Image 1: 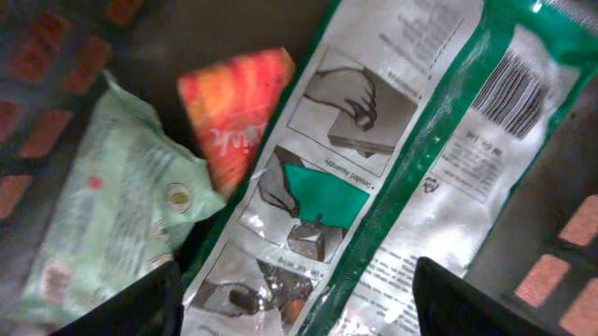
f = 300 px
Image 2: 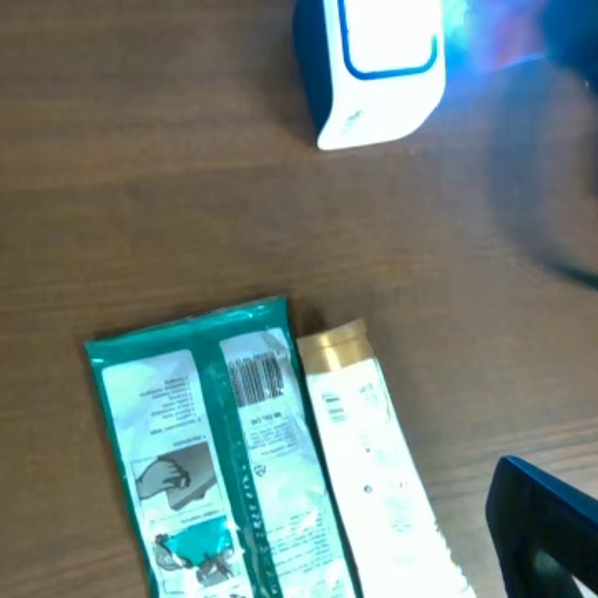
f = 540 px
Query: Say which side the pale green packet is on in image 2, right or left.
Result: Left.
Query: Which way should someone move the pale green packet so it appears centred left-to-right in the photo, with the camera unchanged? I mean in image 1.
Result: Right.
